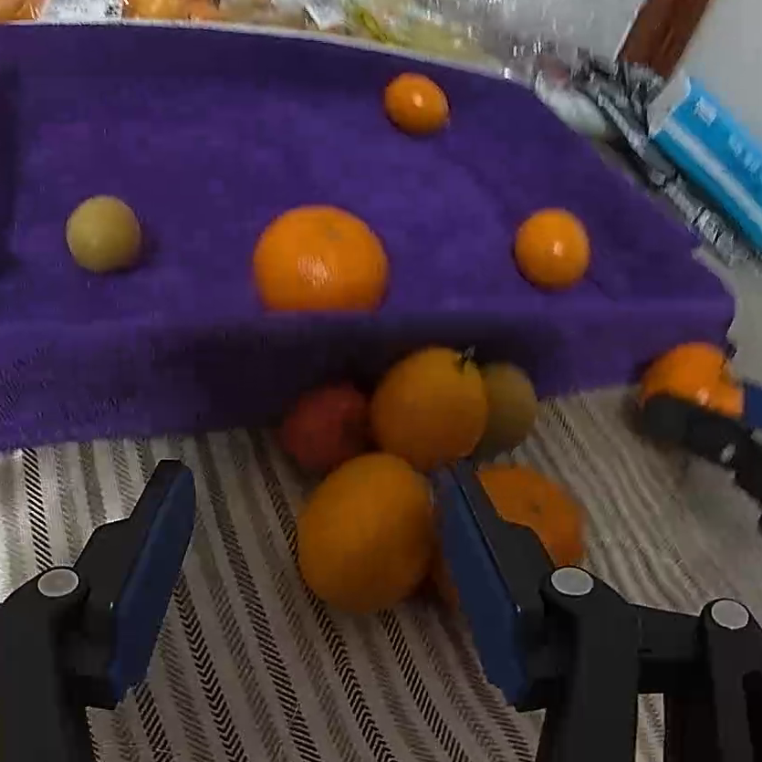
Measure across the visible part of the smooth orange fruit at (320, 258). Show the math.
Actual span ≈ 4.1 cm
Endpoints: (253, 258), (386, 258)
Span in pixels = 386 - 253 = 133 px
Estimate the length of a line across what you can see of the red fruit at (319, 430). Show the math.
Actual span ≈ 2.4 cm
Endpoints: (286, 450), (367, 404)
Span in pixels = sqrt((367 - 286)^2 + (450 - 404)^2) = 93 px
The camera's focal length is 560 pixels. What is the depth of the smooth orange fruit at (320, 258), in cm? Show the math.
Distance from the camera = focal length * actual span / span in pixels = 560 * 4.1 / 133 = 17.3 cm
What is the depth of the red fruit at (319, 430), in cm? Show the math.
Distance from the camera = focal length * actual span / span in pixels = 560 * 2.4 / 93 = 14.5 cm
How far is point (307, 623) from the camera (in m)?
0.123
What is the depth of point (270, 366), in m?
0.138
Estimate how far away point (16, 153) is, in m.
0.200
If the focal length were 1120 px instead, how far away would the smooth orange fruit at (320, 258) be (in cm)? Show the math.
Distance from the camera = focal length * actual span / span in pixels = 1120 * 4.1 / 133 = 34.5 cm
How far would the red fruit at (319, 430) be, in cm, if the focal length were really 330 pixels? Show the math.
Distance from the camera = focal length * actual span / span in pixels = 330 * 2.4 / 93 = 8.5 cm
